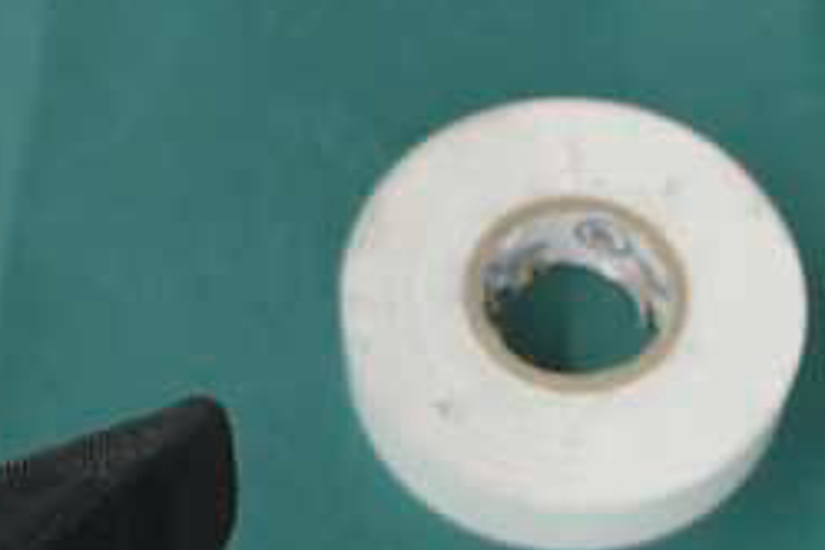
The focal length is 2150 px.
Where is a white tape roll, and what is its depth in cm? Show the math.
Pixel: (531, 455)
Edge pixels: (346, 326), (803, 326)
Span in pixels = 803 − 346 = 457 px
True span ≈ 7.3 cm
Depth = focal length × true span / span in pixels = 2150 × 7.3 / 457 = 34.3 cm
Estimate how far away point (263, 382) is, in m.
0.349
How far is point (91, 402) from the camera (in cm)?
34.5
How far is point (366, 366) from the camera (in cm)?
33.6
